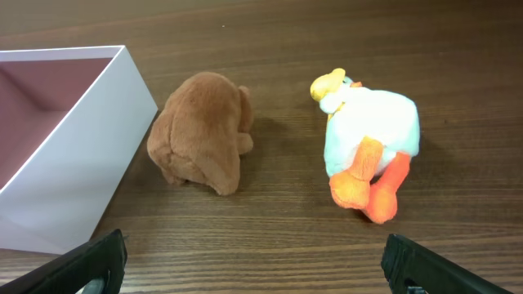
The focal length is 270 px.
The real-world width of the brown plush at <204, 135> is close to 95 mm.
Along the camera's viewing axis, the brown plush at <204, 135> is 214 mm out.
